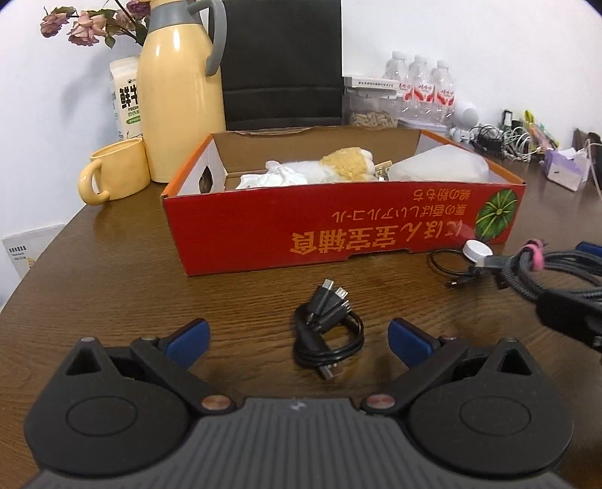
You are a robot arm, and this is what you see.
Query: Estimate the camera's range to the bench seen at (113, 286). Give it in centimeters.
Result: Approximately 20.7 cm.
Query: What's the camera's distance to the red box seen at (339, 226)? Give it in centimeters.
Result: Maybe 20.3 cm.
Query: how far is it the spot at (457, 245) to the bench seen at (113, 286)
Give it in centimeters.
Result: Around 31.6 cm, point to point.
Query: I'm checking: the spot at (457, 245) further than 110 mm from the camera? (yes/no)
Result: yes
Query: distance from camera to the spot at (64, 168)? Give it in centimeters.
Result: The depth is 56.1 cm.
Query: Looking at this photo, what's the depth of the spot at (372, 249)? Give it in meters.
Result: Roughly 0.222 m.
